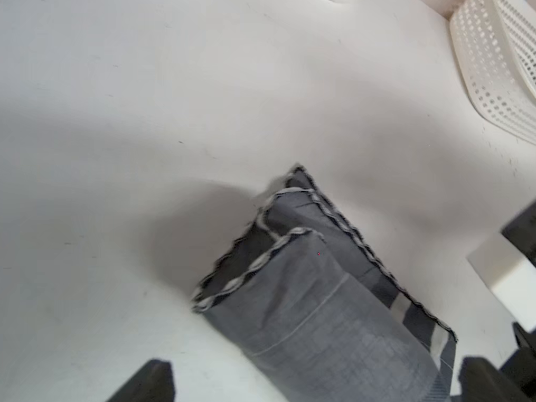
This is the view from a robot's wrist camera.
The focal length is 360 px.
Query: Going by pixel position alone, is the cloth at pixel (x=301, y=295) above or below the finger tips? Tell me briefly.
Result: In the photo, the cloth at pixel (x=301, y=295) is above the finger tips.
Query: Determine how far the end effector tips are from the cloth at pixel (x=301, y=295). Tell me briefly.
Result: The gap is 71 millimetres.
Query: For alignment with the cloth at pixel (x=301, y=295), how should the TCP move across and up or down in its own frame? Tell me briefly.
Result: Go 9 millimetres left and 35 millimetres down.
